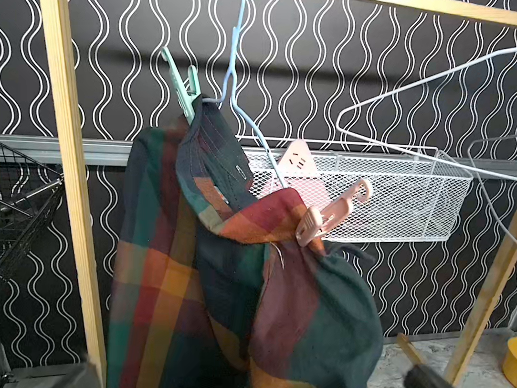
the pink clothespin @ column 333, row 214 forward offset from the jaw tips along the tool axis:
12.8 cm
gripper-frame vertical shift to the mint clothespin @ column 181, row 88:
Up: 4.0 cm
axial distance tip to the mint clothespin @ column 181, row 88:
27.5 cm
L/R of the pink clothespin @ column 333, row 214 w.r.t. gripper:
Right
